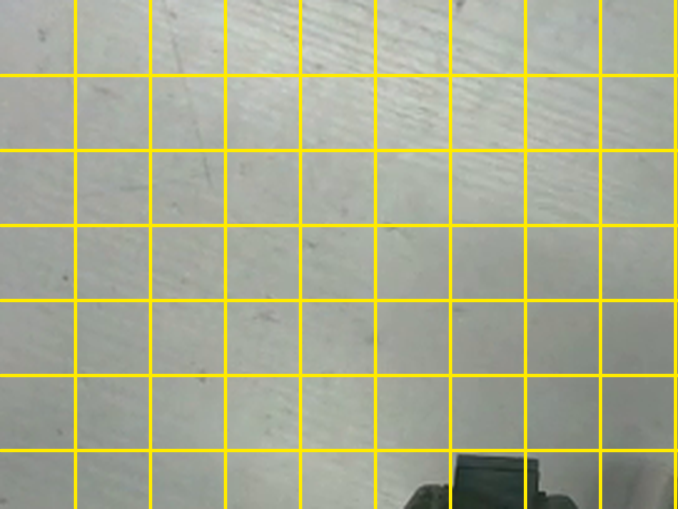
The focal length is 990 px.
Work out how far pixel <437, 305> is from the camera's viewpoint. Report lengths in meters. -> 0.219
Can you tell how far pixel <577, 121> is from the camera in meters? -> 0.213
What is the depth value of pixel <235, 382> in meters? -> 0.227
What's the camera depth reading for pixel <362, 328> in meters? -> 0.222
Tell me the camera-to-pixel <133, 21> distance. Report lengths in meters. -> 0.229
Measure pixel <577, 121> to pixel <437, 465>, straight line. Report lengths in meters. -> 0.083
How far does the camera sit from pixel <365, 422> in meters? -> 0.223
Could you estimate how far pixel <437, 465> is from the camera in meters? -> 0.220
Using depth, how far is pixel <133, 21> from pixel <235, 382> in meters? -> 0.081
